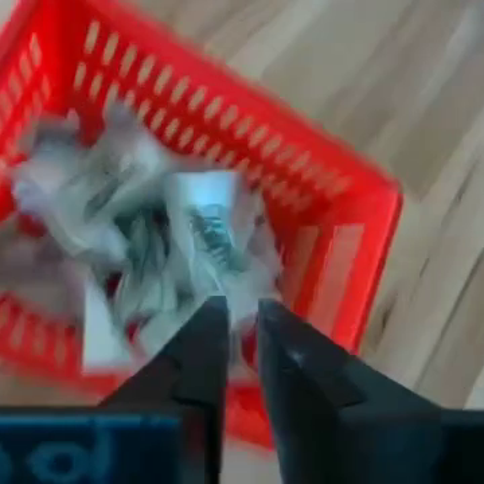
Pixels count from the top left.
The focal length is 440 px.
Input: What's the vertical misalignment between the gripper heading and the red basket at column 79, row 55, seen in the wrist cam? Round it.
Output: up: 3 inches
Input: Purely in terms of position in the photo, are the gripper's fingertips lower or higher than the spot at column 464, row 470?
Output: higher
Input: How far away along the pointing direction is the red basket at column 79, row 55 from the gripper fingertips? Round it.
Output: 3 inches
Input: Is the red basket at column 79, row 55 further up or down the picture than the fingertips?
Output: up
